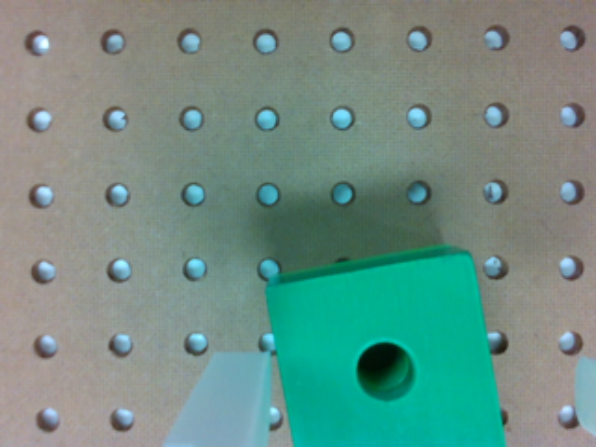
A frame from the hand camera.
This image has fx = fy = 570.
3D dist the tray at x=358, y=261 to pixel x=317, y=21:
no tray visible
3D dist pixel x=224, y=205 to pixel x=485, y=25:
10 cm
camera depth of the green block:
18 cm
brown pegboard (x, y):
x=187, y=148
